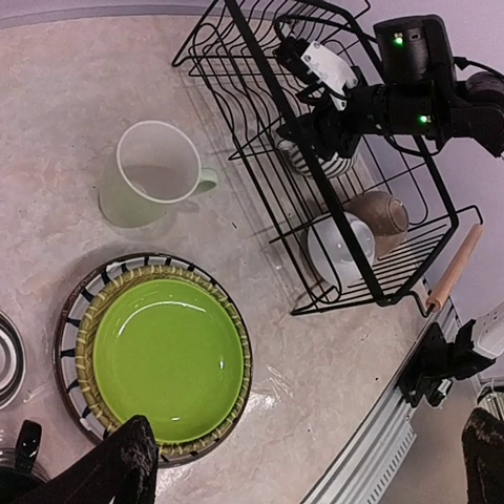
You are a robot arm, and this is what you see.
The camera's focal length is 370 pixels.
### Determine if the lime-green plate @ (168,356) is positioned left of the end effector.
Yes.

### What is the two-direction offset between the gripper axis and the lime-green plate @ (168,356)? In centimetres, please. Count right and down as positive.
-12.6, 14.1

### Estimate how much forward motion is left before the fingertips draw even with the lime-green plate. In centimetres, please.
18.5

